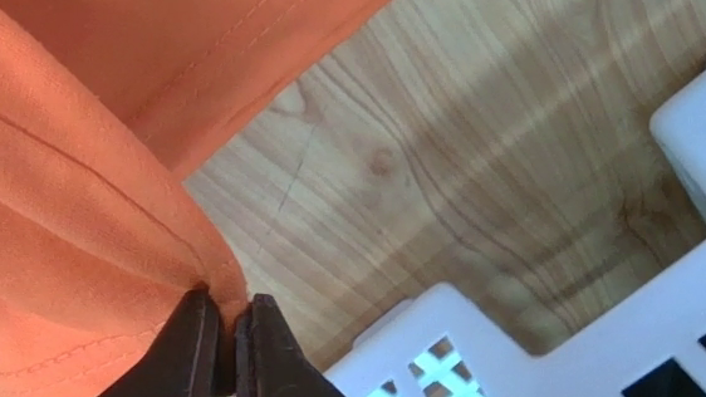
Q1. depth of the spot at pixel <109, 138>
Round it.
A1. 14 centimeters.

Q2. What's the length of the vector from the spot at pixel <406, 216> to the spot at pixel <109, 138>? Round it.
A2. 12 centimeters.

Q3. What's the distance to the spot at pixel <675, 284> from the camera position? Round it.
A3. 20 centimeters.

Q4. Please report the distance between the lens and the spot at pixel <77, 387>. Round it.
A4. 19 centimeters.

